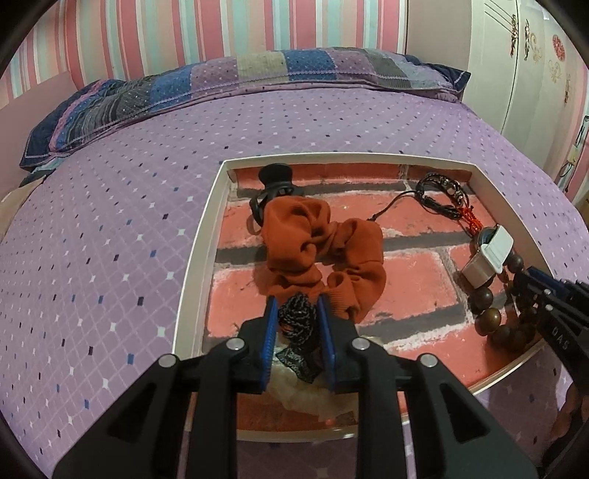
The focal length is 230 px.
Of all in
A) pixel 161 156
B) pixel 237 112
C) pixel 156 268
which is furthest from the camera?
pixel 237 112

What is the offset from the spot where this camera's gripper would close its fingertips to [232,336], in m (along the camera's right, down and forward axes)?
(-0.042, 0.029, 0.009)

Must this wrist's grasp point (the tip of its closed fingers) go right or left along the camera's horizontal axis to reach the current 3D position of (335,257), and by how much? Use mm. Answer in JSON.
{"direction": "right", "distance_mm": 31}

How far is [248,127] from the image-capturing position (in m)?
0.377

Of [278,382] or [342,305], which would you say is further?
[342,305]

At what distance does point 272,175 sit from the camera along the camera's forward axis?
0.620 ft

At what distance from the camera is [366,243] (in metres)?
0.144

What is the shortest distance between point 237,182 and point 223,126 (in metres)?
0.240

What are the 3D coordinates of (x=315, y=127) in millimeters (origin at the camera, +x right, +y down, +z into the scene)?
(36, -199, 357)

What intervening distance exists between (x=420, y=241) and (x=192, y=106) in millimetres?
721

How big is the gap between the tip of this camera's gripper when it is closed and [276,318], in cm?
3.4

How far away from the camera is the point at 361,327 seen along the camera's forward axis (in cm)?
14.1

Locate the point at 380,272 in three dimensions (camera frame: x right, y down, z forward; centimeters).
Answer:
(5.6, 2.0, 14.1)

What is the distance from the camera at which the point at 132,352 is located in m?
0.124

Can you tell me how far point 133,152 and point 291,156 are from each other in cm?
38.3

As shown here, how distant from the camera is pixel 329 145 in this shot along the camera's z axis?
306 mm

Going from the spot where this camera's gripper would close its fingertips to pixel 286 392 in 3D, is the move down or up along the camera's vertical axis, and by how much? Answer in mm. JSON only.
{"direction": "down", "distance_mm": 36}

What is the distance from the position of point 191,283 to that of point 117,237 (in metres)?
0.154

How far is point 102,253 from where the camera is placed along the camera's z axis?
187 millimetres

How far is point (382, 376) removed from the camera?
56mm

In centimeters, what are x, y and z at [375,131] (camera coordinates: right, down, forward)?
(14.3, -19.5, 35.0)

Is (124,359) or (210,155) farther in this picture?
(210,155)

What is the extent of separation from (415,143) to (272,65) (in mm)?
563

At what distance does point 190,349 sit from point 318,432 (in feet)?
0.287

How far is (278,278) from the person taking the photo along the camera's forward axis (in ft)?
0.453

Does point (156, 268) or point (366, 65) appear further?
point (366, 65)

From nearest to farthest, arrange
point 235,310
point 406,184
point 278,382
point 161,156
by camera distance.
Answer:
point 278,382 → point 235,310 → point 406,184 → point 161,156
